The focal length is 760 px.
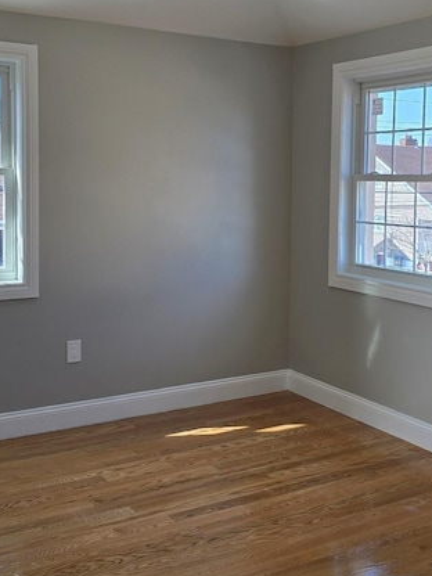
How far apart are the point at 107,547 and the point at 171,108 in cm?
253

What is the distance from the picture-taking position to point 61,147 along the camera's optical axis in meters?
4.26

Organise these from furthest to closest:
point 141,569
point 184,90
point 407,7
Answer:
point 184,90, point 407,7, point 141,569

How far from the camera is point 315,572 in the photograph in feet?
9.36

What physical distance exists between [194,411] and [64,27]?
7.81ft

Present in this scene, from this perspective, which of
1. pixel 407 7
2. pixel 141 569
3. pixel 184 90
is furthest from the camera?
pixel 184 90

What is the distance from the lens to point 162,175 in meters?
4.57

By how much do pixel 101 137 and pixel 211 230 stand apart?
2.98 ft

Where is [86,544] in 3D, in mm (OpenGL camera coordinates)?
(-493, -991, -3124)

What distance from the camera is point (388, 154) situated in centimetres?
431

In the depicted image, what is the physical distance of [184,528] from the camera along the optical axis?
10.7 feet

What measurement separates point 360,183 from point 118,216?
4.81 ft

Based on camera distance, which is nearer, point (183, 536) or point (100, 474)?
point (183, 536)

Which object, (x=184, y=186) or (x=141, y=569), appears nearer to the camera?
(x=141, y=569)

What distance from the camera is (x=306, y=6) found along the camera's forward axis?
426 centimetres

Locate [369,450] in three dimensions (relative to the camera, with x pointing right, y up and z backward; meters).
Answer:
(0.82, -0.86, -4.05)

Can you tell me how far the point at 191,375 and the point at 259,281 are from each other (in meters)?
0.75

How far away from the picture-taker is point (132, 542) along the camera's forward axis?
10.3ft

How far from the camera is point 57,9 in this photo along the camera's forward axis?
4059 millimetres

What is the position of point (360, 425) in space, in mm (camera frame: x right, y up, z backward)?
(851, -801, -4451)

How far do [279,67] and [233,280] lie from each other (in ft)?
4.71

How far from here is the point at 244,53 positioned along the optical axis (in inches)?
186
